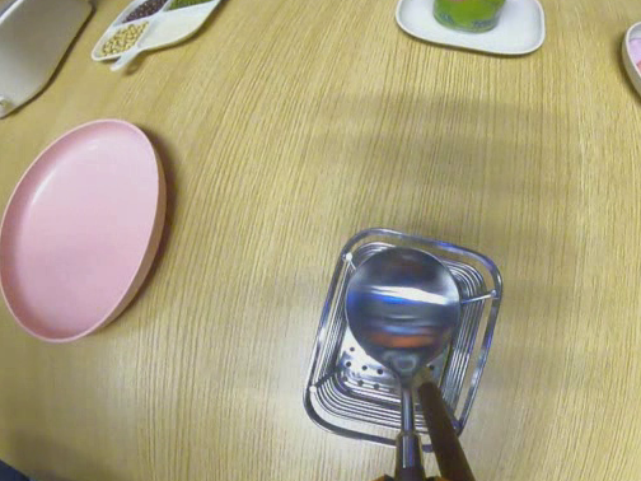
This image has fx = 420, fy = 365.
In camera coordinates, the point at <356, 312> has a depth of 151 mm.
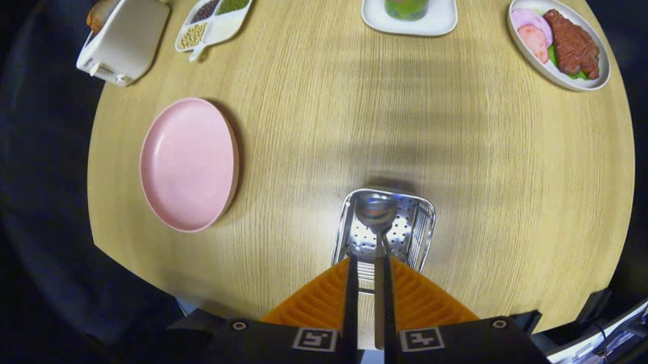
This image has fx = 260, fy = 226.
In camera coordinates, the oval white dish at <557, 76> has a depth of 201 mm.
